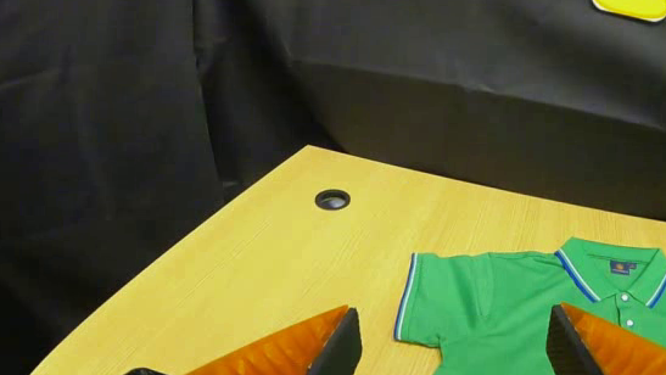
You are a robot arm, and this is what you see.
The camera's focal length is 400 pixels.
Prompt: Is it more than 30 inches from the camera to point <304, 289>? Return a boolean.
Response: false

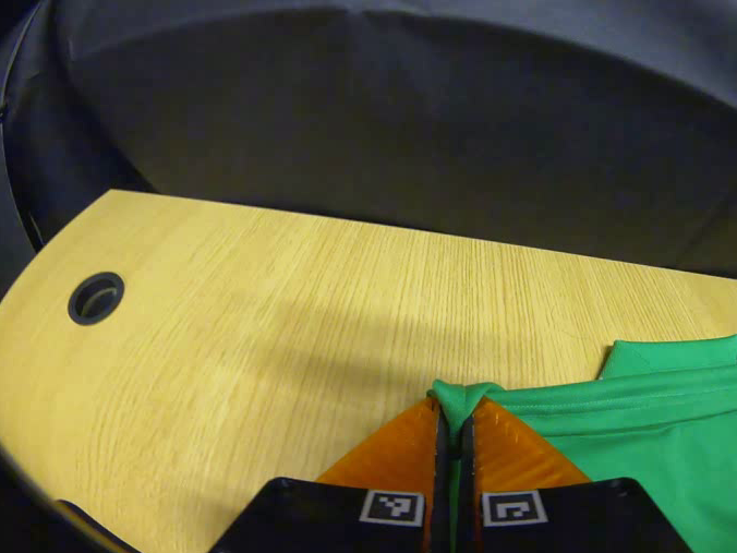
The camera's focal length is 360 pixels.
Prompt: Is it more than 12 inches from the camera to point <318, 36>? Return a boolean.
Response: false

